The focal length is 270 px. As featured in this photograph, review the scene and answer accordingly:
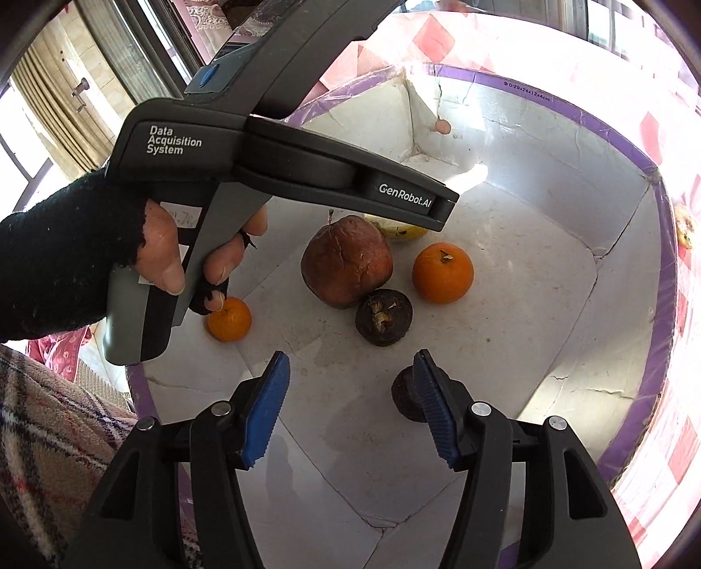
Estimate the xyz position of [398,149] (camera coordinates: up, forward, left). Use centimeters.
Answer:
(15.5, 26.4, -5.1)

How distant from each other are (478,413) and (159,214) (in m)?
0.12

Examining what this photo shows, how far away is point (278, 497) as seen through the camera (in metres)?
0.16

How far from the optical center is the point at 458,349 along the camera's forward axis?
17.9 centimetres

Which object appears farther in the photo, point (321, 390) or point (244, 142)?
point (321, 390)

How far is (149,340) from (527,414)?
0.23 metres

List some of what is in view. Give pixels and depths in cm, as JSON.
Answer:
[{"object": "dark round fruit", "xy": [405, 396], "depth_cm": 15.3}, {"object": "brown apple", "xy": [346, 261], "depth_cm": 17.3}]

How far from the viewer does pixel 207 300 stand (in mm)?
120

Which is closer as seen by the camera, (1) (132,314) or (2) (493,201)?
(1) (132,314)

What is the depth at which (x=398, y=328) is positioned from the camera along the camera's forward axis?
0.18 m

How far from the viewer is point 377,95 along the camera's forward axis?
200 millimetres

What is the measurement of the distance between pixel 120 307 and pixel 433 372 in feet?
0.45

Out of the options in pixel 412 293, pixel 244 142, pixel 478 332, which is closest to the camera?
pixel 244 142

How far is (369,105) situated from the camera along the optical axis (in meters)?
0.20

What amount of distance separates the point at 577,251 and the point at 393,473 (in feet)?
0.78

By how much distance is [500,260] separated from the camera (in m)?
0.20

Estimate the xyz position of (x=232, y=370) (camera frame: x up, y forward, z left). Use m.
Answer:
(-0.069, 0.211, 0.103)

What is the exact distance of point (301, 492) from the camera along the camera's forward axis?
0.16 meters
